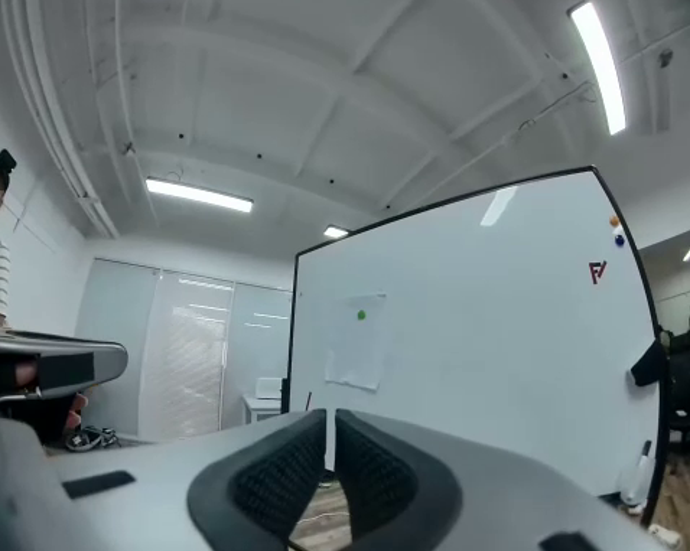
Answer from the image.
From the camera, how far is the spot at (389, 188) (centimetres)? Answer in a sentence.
The spot at (389, 188) sits 345.8cm from the camera.

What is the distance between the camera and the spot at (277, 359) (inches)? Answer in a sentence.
Looking through the camera, the spot at (277, 359) is about 125.8in away.

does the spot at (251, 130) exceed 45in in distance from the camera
Yep.

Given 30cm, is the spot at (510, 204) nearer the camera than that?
Nope.

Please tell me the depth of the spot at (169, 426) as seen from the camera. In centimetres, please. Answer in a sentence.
Relative to the camera, the spot at (169, 426) sits at a depth of 201.8cm.

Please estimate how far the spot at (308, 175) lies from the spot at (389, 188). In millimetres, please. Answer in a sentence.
A string stretched from the spot at (308, 175) to the spot at (389, 188) would measure 1292mm.

